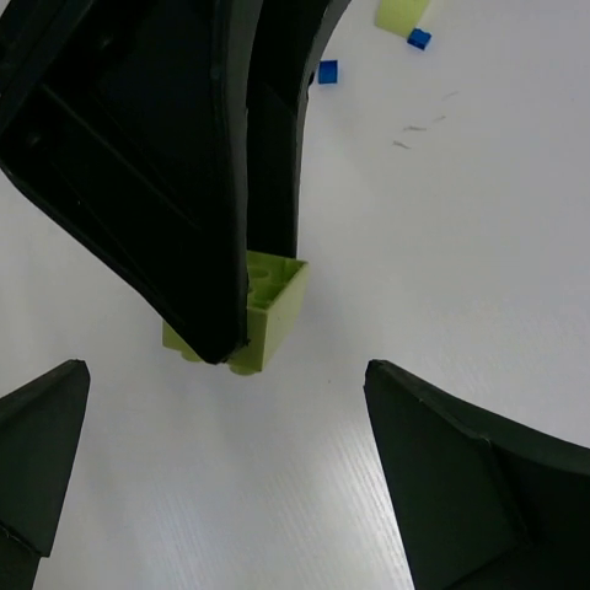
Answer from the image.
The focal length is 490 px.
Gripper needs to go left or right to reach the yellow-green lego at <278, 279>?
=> right
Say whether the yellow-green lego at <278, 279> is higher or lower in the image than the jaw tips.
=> higher
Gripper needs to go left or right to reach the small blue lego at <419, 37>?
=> right
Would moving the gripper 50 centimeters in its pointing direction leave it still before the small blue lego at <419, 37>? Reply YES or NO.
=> NO
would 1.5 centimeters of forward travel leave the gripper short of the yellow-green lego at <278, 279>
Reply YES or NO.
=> YES
